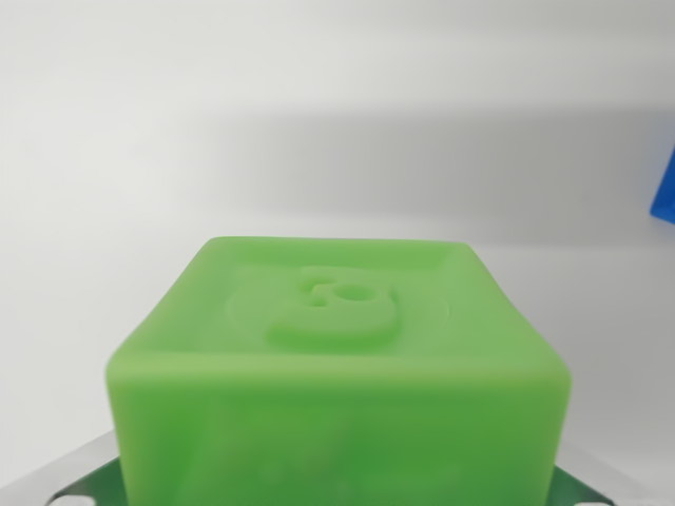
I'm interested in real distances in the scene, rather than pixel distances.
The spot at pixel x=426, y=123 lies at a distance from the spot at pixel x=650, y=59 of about 3.9 inches.
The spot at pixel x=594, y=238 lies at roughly 10.0 inches from the camera.
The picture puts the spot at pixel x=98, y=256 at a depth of 10.0 inches.
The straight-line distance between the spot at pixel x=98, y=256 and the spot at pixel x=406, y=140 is 6.1 inches.
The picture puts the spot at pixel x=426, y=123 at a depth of 9.4 inches.
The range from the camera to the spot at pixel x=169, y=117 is 9.3 inches.
